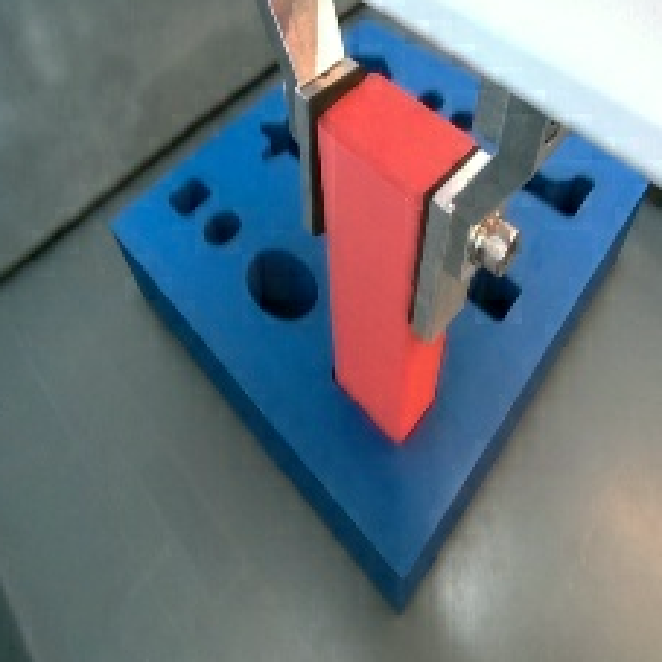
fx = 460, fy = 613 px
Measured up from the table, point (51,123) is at 1.7 in.
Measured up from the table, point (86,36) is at 2.6 in.
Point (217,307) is 1.9 in above the table.
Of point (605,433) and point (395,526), point (605,433) is lower.
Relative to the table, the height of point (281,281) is 1.0 in.
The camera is 8.9 in above the table.
